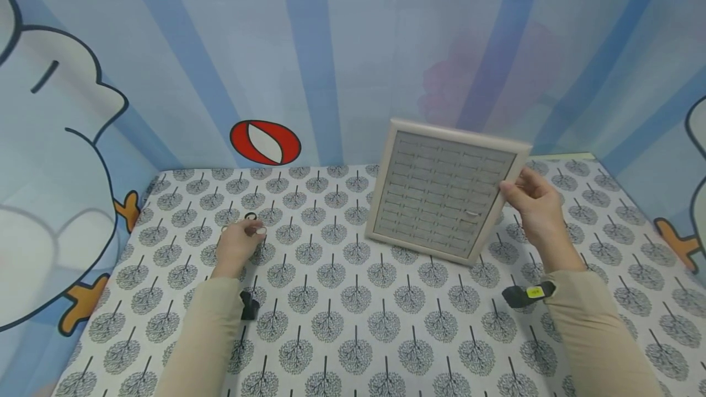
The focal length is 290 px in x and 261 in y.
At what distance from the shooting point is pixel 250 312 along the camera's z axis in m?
0.43

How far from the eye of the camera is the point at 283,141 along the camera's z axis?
581mm

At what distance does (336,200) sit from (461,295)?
0.992 ft

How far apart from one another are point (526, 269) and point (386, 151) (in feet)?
1.09

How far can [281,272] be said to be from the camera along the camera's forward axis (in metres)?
0.50

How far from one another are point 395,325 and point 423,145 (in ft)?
1.01

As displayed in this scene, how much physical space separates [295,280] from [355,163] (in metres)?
0.32

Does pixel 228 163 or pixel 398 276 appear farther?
pixel 228 163

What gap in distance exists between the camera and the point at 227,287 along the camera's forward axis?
1.253 ft

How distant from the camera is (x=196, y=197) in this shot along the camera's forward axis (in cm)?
60.8

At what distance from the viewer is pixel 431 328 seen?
0.44 meters

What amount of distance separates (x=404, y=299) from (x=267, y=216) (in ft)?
1.03

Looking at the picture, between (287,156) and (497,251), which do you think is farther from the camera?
(287,156)

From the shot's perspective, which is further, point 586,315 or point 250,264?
point 250,264

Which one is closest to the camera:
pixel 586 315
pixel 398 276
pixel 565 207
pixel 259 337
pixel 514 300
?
pixel 586 315

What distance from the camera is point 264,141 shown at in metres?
0.58

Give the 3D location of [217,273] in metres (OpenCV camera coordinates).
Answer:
(-0.197, 0.119, 0.412)

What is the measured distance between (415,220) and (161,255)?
0.46 m

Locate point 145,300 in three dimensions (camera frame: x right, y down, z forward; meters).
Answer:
(-0.347, 0.186, 0.474)

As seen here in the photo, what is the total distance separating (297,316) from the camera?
0.46 metres

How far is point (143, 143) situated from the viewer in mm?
573

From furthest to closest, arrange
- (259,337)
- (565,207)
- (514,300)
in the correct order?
(565,207)
(259,337)
(514,300)

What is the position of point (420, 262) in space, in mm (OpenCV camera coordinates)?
(117, 124, 507)
